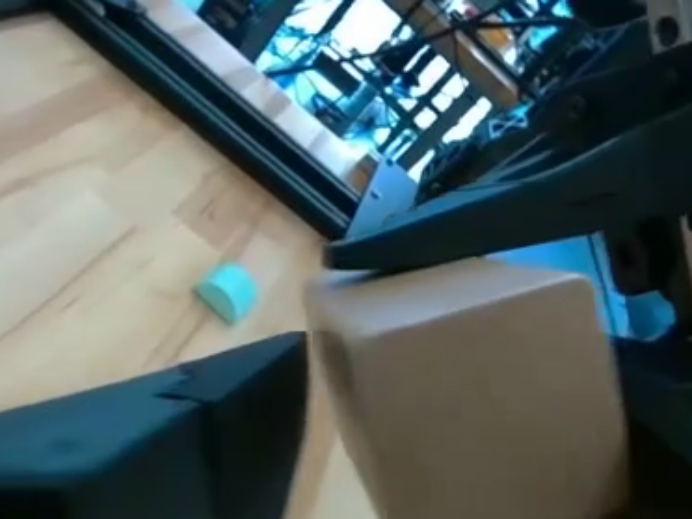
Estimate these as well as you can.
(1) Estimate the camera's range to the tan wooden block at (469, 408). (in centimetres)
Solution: 7.0 cm
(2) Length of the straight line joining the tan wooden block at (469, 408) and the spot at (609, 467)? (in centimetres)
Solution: 1.9 cm
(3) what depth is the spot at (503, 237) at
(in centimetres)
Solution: 11.3 cm
